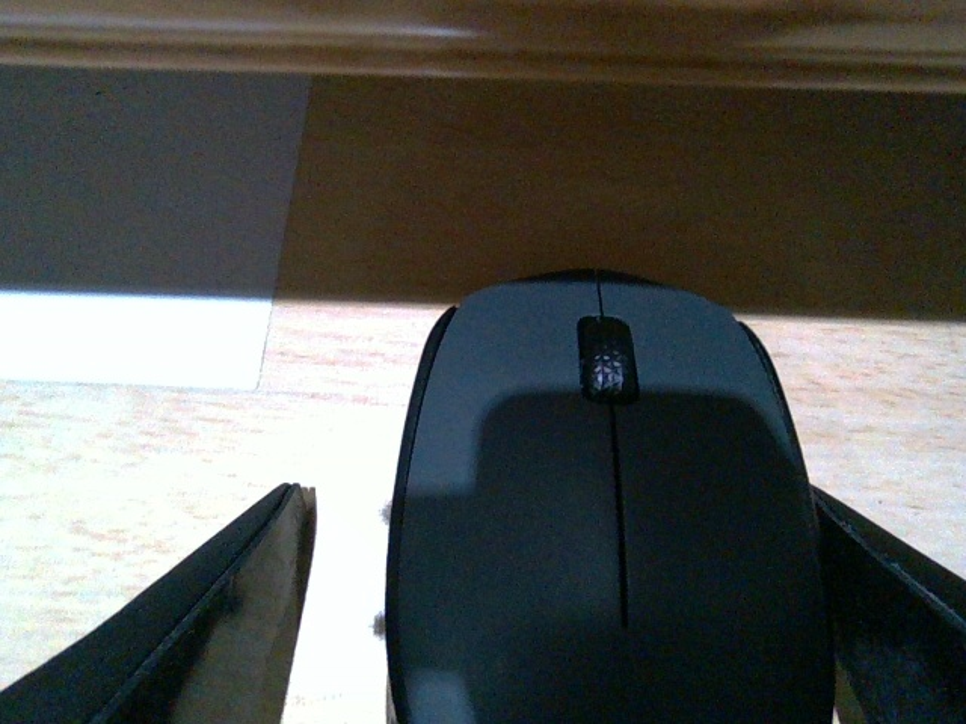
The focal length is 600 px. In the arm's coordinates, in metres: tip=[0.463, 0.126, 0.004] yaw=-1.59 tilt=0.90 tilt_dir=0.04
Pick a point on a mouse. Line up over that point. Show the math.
Mouse: pixel (612, 573)
Going straight down, the gripper lands at: (530, 504)
Error right in the picture ≈ 0.010 m
Error up in the picture ≈ -0.013 m
Picture right, in the arm's axes = (cos(yaw), sin(yaw)) = (cos(-1.59), sin(-1.59)) = (-0.019, -1.000)
Picture up, in the arm's axes = (-sin(yaw), cos(yaw)) = (1.000, -0.019)
Move = error right × picture right + error up × picture up = 0.010 × (-0.019, -1.000) + (-0.013) × (1.000, -0.019) = (-0.013, -0.010) m
Goal = tip + move = (0.463, 0.126) + (-0.013, -0.010) = (0.450, 0.116) m
Distance to move = √((-0.013)² + (-0.010)²) = 0.016 m
Lined up before the move (within 0.02 m)? 0.016 < 0.02, so yes
